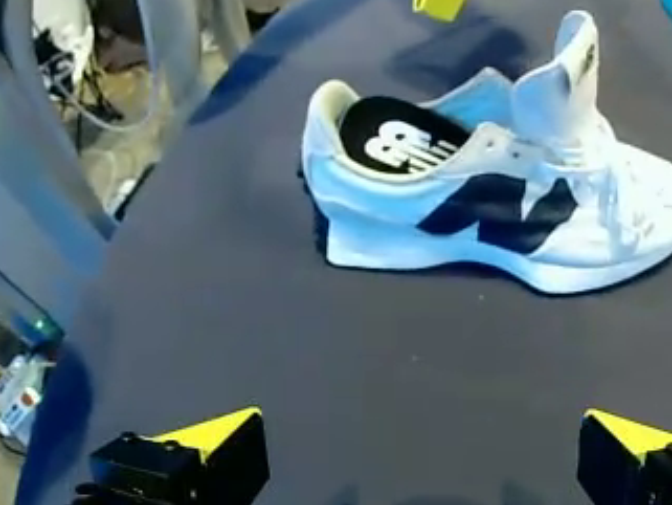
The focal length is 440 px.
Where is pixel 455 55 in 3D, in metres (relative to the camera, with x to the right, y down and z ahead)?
(0.133, -0.234, 0.470)

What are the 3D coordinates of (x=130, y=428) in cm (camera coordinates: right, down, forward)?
(-15.8, 12.6, 28.5)

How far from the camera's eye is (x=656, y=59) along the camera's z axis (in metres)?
0.418

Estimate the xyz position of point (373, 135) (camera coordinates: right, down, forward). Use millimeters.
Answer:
(23, -75, 276)

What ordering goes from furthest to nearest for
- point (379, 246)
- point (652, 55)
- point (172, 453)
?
point (652, 55)
point (379, 246)
point (172, 453)

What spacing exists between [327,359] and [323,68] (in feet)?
1.185

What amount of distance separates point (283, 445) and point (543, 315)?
0.191 m

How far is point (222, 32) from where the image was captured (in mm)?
1532

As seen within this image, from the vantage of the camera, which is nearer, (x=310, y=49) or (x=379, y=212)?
(x=379, y=212)

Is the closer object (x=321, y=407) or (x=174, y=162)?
(x=321, y=407)

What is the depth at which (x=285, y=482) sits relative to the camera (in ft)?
0.803

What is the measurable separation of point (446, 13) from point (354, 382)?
22.7 cm

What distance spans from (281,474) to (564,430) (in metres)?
0.176

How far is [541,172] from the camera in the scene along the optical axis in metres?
0.234

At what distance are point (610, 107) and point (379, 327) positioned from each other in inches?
13.09

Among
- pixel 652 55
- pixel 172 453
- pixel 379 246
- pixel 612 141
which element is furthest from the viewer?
pixel 652 55

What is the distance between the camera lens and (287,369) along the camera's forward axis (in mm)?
289

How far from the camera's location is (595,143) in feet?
0.726

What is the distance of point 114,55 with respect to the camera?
2.590 m

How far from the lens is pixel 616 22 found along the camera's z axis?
484mm

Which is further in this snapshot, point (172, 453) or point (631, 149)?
point (631, 149)

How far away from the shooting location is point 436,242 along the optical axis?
0.289 metres

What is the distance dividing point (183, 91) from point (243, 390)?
58.27 inches
